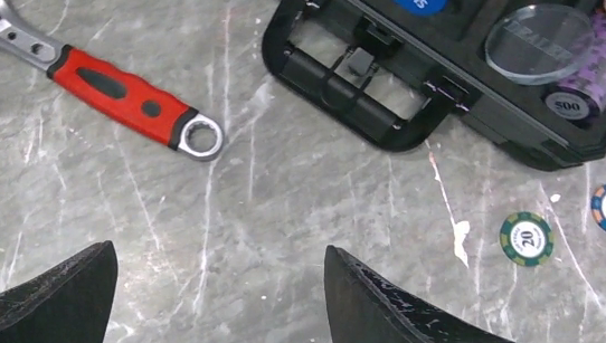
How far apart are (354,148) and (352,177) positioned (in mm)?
22

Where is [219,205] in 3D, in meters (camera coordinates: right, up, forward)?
(-0.060, -0.024, 0.340)

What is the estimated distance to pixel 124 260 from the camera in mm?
318

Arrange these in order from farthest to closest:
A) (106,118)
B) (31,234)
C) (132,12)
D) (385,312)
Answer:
(132,12) → (106,118) → (31,234) → (385,312)

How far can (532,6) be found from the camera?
14.43 inches

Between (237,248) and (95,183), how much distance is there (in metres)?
0.11

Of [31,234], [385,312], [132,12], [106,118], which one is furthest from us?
[132,12]

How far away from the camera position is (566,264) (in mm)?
380

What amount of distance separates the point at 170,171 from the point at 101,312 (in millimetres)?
217

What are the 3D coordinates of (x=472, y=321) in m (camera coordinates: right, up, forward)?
(0.119, -0.107, 0.356)

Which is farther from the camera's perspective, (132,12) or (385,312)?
(132,12)

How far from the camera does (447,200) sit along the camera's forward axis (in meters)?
0.37

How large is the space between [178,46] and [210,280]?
0.18 metres

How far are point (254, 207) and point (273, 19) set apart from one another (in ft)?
0.44

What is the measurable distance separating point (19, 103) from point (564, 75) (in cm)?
37.1

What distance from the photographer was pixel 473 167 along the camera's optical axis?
384 millimetres

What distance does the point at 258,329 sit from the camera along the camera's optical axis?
1.067 feet

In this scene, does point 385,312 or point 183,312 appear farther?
point 183,312

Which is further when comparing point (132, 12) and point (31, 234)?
point (132, 12)

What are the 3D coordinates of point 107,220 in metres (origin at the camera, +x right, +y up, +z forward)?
(-0.137, -0.034, 0.322)

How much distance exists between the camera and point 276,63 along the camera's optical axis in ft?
1.17

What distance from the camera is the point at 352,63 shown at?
35.2cm

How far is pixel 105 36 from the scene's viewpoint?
35.3 cm
